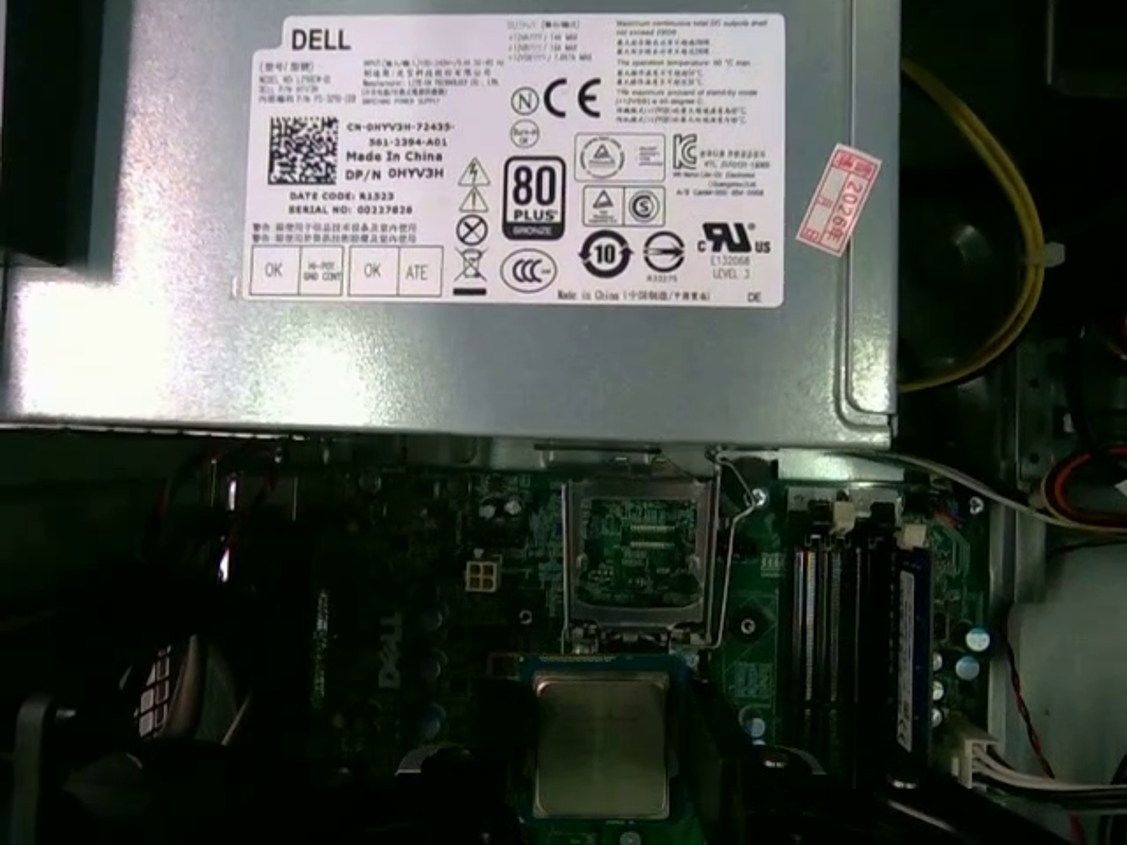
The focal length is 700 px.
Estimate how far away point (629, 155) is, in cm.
9.9
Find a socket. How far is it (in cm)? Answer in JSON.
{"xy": [638, 548], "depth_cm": 23.8}
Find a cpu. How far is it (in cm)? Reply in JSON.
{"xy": [603, 745], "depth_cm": 14.8}
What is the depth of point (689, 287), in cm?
9.8
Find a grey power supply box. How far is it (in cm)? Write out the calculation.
Position in the image: (441, 210)
Endpoints: (91, 212), (896, 224)
Span in the image = √((896 - 91)² + (224 - 212)²) = 805 px
Real span ≈ 11.7 cm
Distance from the camera = focal length · real span / span in the image = 700 · 11.7 / 805 = 10.2 cm
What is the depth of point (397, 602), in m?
0.241
